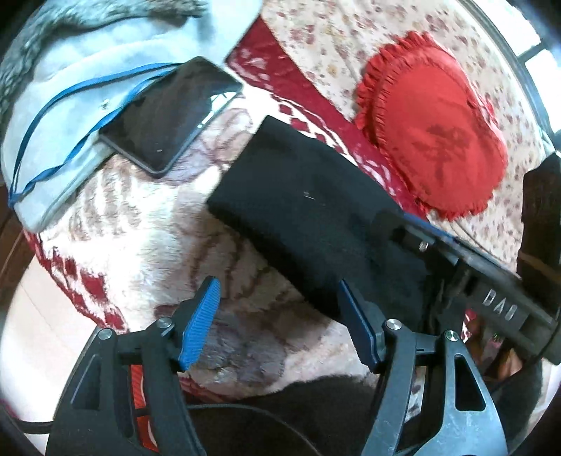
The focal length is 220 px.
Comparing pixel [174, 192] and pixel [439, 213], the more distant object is pixel [439, 213].
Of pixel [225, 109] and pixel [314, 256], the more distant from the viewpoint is pixel [225, 109].
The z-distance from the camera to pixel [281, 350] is 14.7 cm.
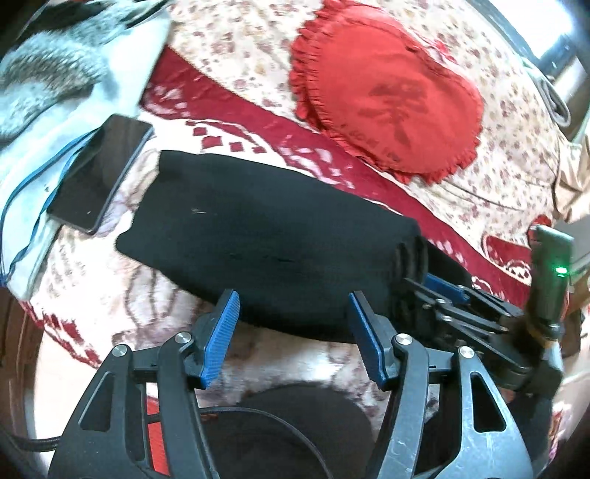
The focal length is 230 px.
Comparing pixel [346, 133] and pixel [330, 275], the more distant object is pixel [346, 133].
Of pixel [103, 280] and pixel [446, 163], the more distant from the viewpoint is pixel [446, 163].
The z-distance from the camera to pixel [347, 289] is 18.7 cm.
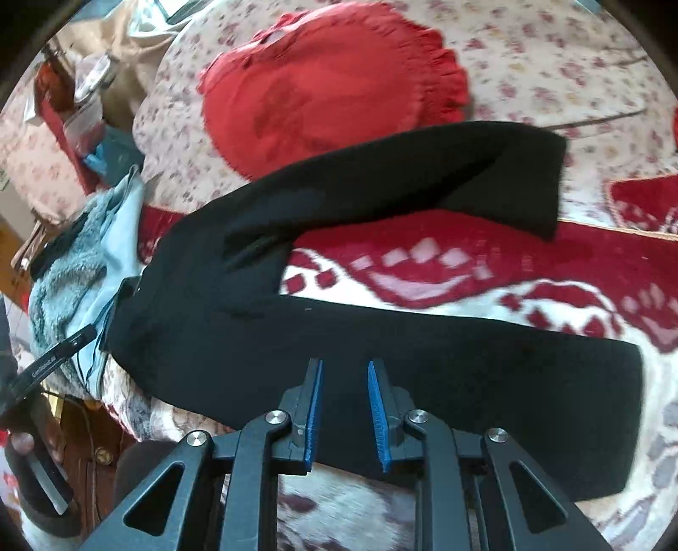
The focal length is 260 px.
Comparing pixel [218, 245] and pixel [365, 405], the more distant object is pixel [218, 245].
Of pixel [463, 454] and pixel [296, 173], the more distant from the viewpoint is pixel [296, 173].
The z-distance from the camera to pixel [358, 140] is 29.3 cm.
